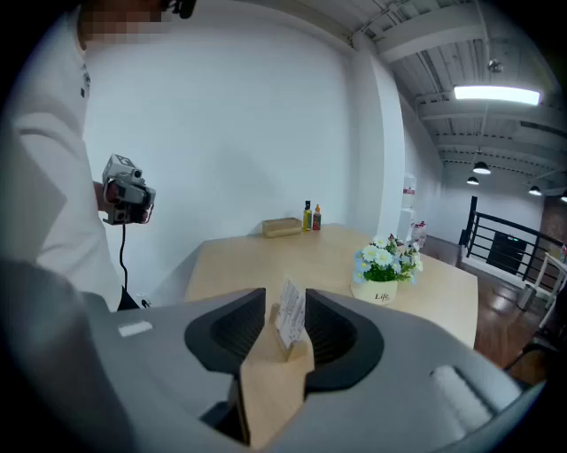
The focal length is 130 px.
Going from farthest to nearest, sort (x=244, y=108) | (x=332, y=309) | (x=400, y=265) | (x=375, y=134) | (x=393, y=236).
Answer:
(x=375, y=134)
(x=244, y=108)
(x=393, y=236)
(x=400, y=265)
(x=332, y=309)

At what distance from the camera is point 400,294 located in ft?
1.010

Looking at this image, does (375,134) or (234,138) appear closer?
(234,138)

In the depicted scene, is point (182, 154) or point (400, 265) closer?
point (400, 265)

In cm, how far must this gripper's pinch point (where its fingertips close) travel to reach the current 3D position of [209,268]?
47.1

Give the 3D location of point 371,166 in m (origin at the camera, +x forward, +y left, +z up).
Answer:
(1.024, -0.779, 0.516)

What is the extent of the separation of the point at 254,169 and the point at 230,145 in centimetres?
20.0

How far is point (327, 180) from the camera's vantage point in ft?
3.291

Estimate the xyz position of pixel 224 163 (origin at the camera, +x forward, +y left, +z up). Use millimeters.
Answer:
(692, 344, 351)

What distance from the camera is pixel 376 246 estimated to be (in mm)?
277

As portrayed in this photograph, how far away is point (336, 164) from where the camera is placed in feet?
3.298

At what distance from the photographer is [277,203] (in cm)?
88.2

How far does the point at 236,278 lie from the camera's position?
41.9 cm

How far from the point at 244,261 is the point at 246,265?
3.5cm

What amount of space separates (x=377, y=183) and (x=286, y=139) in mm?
850

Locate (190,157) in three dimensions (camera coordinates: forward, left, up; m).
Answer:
(0.607, 0.524, 0.368)

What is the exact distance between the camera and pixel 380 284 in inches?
10.68

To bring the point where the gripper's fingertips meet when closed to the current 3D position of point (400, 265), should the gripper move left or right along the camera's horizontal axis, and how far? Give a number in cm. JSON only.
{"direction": "right", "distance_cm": 26.6}

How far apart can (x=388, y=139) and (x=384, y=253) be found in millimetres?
1268

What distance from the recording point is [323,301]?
85mm

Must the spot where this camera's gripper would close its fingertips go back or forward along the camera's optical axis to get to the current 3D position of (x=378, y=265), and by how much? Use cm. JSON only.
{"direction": "forward", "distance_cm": 13.9}

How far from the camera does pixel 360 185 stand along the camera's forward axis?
1.163 metres

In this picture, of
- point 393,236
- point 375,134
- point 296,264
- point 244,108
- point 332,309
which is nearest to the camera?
point 332,309

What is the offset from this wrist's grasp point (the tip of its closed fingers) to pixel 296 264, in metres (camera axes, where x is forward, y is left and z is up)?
(0.408, -0.053, -0.105)

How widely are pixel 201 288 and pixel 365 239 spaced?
859 mm

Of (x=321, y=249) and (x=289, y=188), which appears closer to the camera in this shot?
(x=321, y=249)

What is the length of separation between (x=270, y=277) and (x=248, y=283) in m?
0.077
